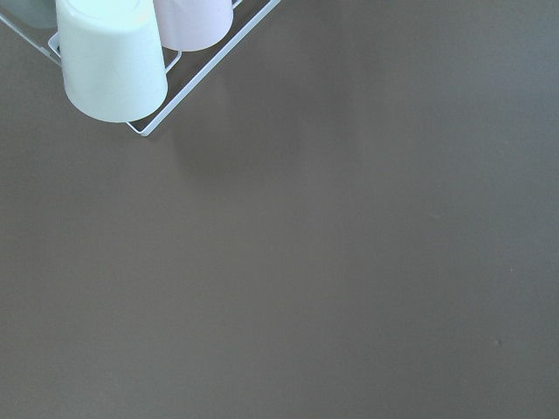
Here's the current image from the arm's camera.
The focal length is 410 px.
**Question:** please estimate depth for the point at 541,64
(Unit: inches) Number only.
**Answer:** 15.9

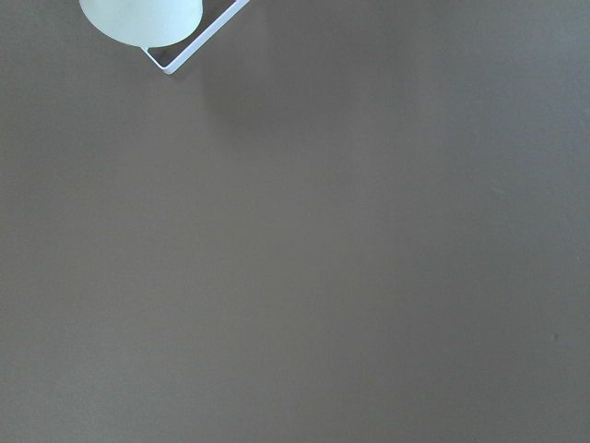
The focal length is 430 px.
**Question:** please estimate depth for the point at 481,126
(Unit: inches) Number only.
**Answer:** 14.2

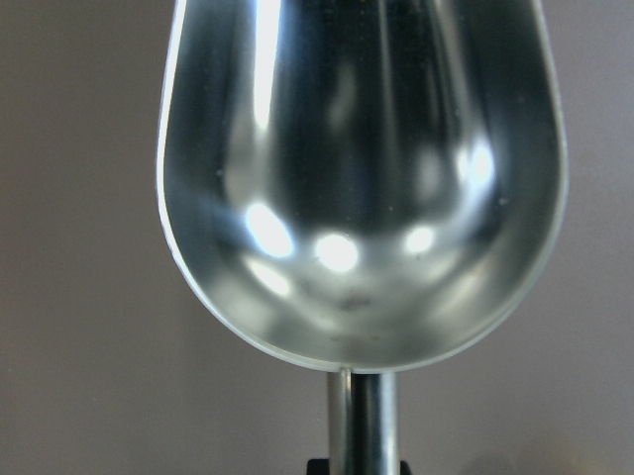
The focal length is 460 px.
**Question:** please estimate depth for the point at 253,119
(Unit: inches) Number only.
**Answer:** 5.1

